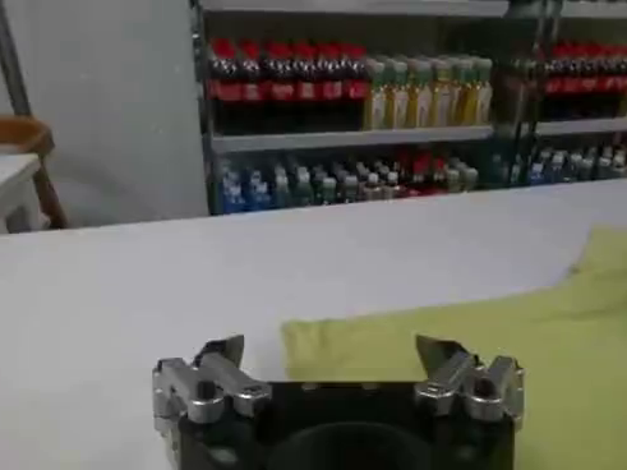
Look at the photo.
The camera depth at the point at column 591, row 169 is 5.1 ft.
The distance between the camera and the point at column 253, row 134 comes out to 3.9 ft.
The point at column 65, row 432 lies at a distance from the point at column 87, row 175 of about 5.4 ft.
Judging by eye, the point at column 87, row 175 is 5.4 ft from the camera.
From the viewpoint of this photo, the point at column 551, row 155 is 5.2 ft away.
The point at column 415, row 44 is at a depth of 5.2 ft.
